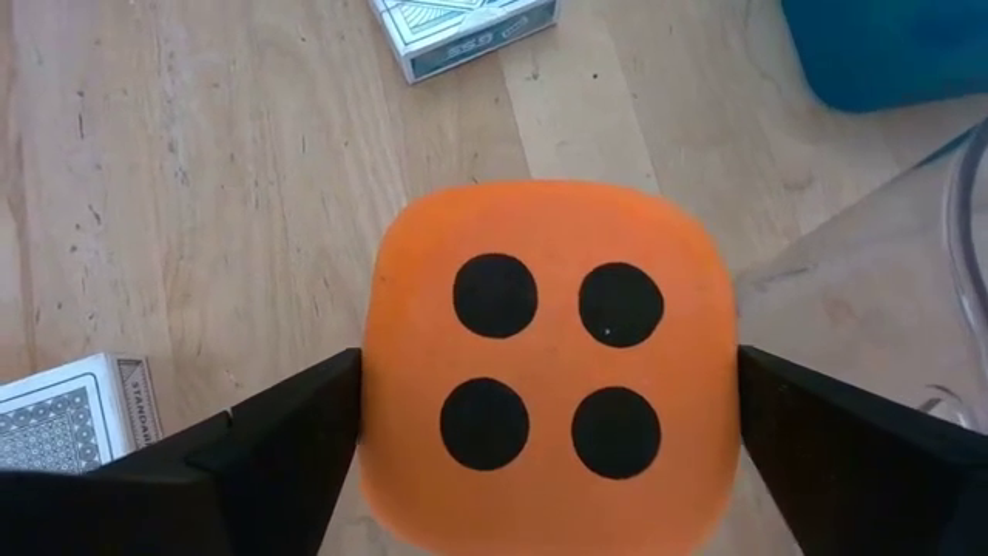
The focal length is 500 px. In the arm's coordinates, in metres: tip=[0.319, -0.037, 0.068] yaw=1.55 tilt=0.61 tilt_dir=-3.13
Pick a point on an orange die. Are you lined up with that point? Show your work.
Orange die: pixel (544, 363)
Spot straight below the gripper: (544, 365)
Error right in the image ≈ -0.001 m
Error up in the image ≈ -0.001 m
Image right, in the arm's axes = (cos(yaw), sin(yaw)) = (cos(1.55), sin(1.55)) = (0.021, 1.000)
Image up, in the arm's axes = (-sin(yaw), cos(yaw)) = (-1.000, 0.021)
Move = error right × image right + error up × image up = -0.001 × (0.021, 1.000) + (-0.001) × (-1.000, 0.021) = (0.001, -0.001) m
Target = tip + move = (0.319, -0.037) + (0.001, -0.001) = (0.320, -0.038) m
Distance to move = √(0.001² + (-0.001)²) = 0.001 m
Lined up (within 0.02 m)? 0.001 < 0.02, so yes
